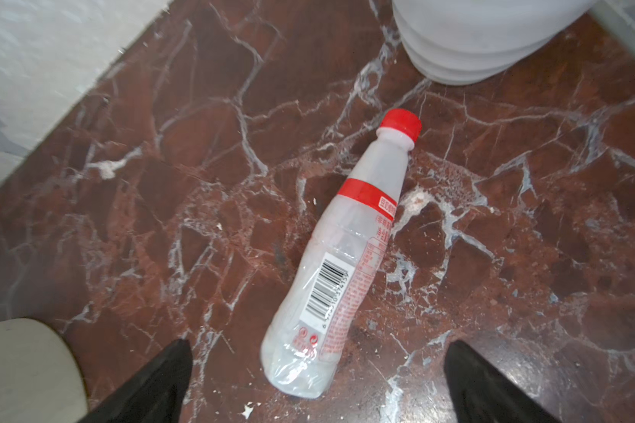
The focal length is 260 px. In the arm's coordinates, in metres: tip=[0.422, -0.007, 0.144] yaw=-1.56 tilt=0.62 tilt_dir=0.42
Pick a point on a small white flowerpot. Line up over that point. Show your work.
Small white flowerpot: pixel (472, 42)
Spot straight below the gripper: (349, 298)
Offset right in the picture ≈ 0.070 m
Offset up in the picture ≈ 0.135 m
Picture right, in the arm's axes = (cos(yaw), sin(yaw)) = (cos(-1.56), sin(-1.56)) = (0.011, -1.000)
Picture up, in the arm's axes = (-sin(yaw), cos(yaw)) = (1.000, 0.011)
Move = offset right × picture right + offset up × picture up = 0.070 × (0.011, -1.000) + 0.135 × (1.000, 0.011) = (0.136, -0.069) m
Goal = tip + move = (0.422, -0.007) + (0.136, -0.069) = (0.558, -0.076) m
Distance to move = √(0.136² + (-0.069)²) = 0.153 m
Lined up before moving (within 0.02 m)? 0.153 ≥ 0.02, so no
